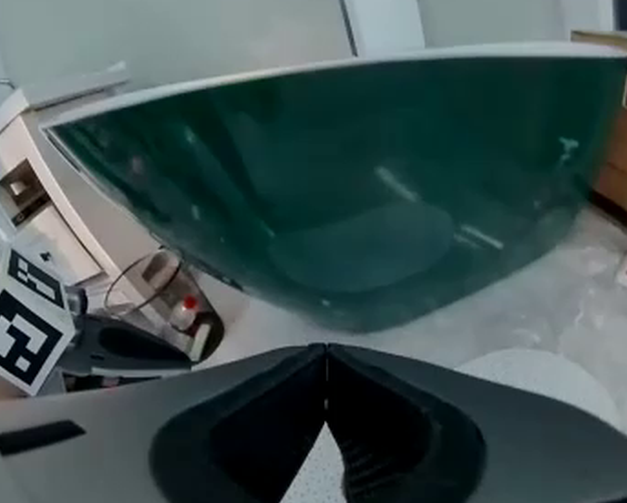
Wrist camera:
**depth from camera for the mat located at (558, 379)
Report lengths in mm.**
Its depth is about 396 millimeters.

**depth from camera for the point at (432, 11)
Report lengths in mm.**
Its depth is about 736 millimeters.

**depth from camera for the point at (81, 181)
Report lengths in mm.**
Its depth is about 573 millimeters.

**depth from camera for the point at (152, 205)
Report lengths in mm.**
Its depth is about 309 millimeters.

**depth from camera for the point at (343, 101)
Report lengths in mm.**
Its depth is about 239 millimeters.

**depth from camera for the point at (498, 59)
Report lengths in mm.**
Its depth is about 227 millimeters.

